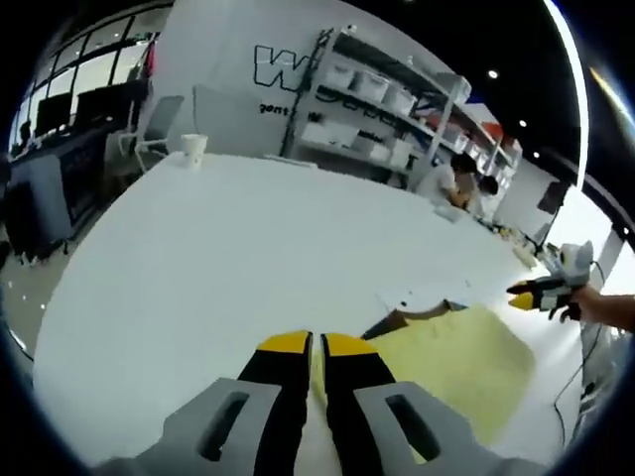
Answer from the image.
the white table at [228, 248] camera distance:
26.6 cm
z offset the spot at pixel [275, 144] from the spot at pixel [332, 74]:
71.0 cm
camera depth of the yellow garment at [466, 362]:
19.1 cm
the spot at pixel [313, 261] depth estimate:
29.7 cm
